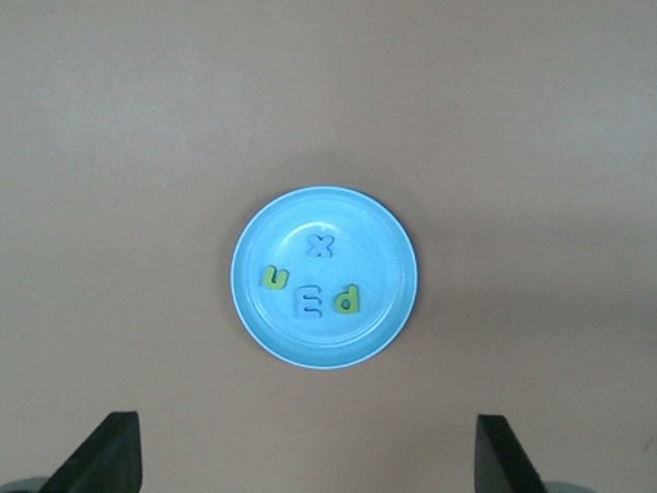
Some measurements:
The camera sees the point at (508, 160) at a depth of 0.62 meters.
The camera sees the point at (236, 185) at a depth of 0.62 meters.
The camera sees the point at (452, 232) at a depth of 0.63 meters.
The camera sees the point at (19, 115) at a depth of 0.61 meters.
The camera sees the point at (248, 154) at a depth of 0.62 meters.
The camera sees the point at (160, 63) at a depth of 0.60 meters.
